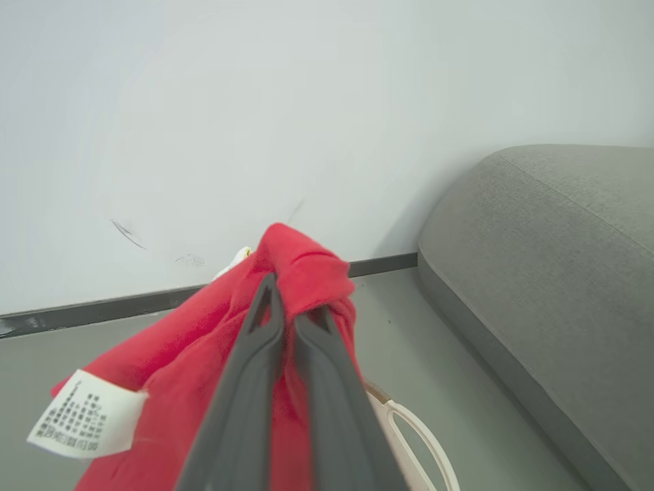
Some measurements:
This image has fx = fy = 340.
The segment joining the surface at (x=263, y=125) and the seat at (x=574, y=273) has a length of 17.1 inches.
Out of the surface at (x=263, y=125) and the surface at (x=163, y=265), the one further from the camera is the surface at (x=163, y=265).
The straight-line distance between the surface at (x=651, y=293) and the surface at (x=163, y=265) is 24.6 inches.
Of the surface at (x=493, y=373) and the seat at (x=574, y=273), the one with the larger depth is the surface at (x=493, y=373).
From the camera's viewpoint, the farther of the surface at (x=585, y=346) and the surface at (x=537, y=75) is the surface at (x=537, y=75).
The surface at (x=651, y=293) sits 15.2 inches from the camera.
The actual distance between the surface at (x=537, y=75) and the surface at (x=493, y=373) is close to 20.4 inches.
